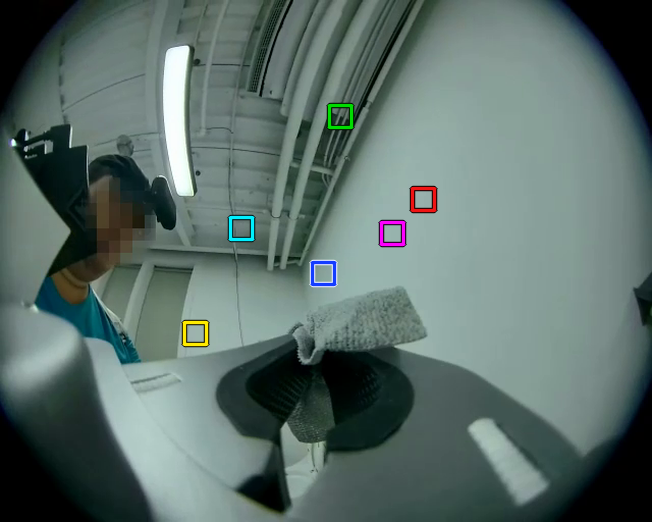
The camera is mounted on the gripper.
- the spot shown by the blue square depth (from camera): 1.49 m
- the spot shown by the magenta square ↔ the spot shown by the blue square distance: 0.89 m
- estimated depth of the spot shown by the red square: 0.55 m
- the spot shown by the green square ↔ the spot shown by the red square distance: 0.88 m
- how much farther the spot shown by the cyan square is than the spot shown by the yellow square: 0.59 m
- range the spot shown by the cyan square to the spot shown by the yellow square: 1.42 m
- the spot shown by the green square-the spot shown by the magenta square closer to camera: the spot shown by the magenta square
